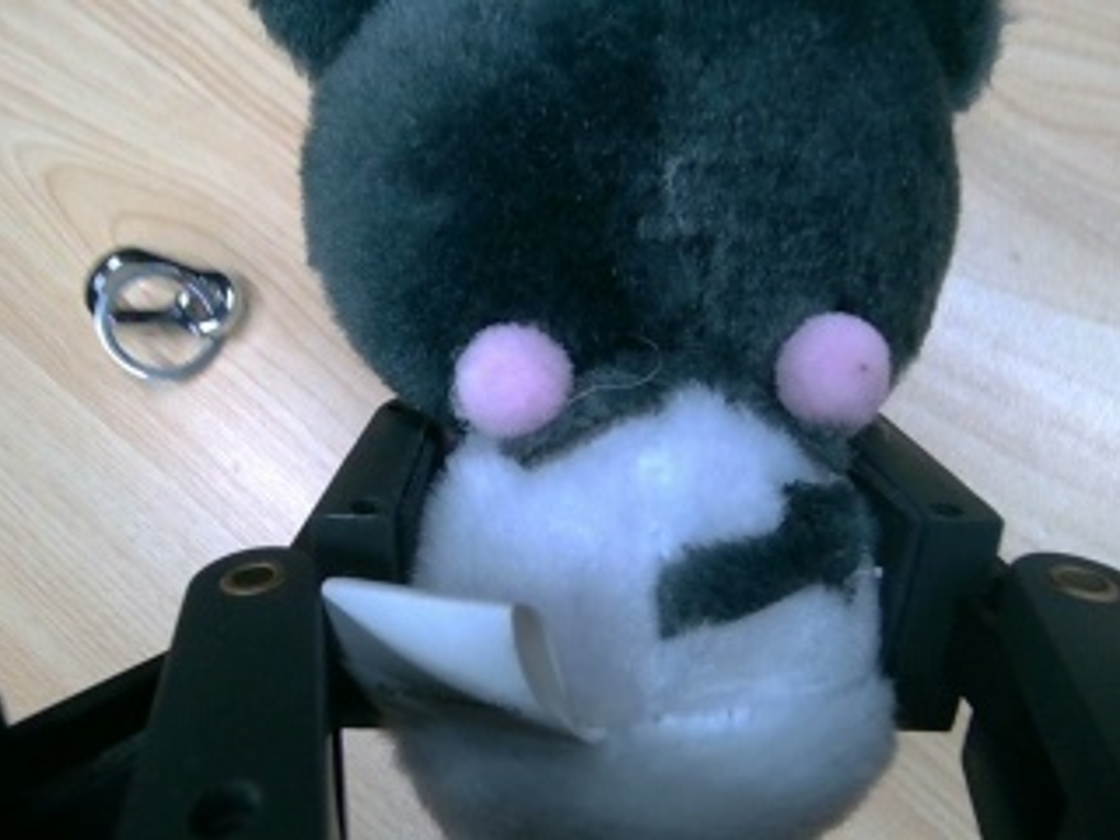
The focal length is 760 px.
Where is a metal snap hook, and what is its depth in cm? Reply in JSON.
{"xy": [201, 309], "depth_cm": 20.1}
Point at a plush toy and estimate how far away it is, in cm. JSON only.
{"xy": [628, 183], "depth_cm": 7.1}
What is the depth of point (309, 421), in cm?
20.0
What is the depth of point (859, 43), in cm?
6.9
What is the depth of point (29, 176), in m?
0.227
